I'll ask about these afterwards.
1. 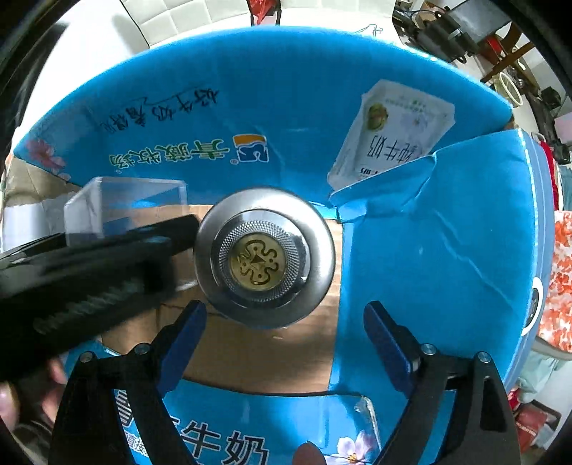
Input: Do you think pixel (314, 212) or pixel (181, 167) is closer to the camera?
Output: pixel (314, 212)
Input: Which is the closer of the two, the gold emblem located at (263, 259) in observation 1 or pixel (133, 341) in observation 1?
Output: the gold emblem located at (263, 259) in observation 1
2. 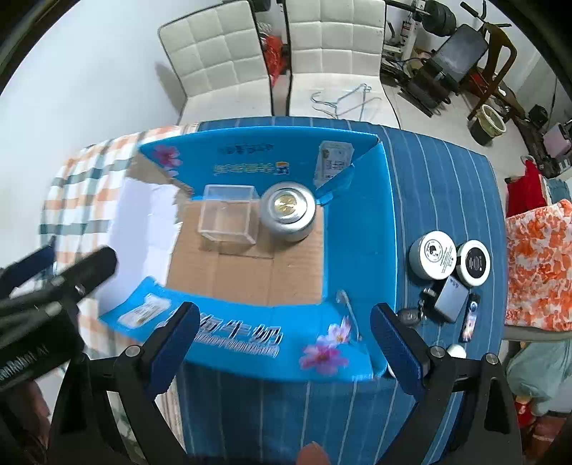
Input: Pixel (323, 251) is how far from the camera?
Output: around 11.7 in
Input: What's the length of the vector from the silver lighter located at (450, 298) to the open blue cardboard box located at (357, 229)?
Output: around 7.2 in
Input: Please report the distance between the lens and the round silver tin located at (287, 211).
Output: around 10.1 in
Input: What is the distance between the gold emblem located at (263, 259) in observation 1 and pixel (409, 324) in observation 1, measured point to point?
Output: around 3.3 in
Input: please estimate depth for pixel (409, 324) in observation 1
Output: around 3.9 in
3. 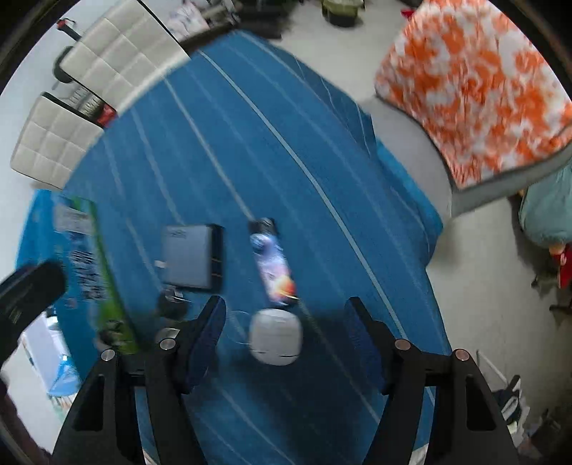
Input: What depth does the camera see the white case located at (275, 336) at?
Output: around 7.2 in
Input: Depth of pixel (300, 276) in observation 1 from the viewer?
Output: around 3.7 in
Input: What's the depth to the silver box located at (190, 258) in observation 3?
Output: around 7.2 in
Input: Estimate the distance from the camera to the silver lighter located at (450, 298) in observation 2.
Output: around 9.5 in
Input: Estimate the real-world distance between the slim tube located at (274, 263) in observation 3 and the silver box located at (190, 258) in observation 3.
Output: around 3.0 in
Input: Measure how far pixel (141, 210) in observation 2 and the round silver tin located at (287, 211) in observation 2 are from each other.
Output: around 8.6 in
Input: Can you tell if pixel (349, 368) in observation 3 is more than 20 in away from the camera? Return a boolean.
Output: false
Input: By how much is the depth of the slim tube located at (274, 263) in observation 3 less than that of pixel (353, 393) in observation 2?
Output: 2.5 in
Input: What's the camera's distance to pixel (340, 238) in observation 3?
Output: around 7.6 in
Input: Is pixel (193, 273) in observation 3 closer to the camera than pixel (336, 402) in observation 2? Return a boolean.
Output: true
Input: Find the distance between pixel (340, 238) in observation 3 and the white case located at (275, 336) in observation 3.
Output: around 4.1 in
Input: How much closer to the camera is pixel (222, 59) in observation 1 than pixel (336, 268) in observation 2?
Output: 8.5 in
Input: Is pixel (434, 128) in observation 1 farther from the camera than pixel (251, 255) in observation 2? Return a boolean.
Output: false
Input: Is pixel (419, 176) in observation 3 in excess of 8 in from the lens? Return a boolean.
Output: true
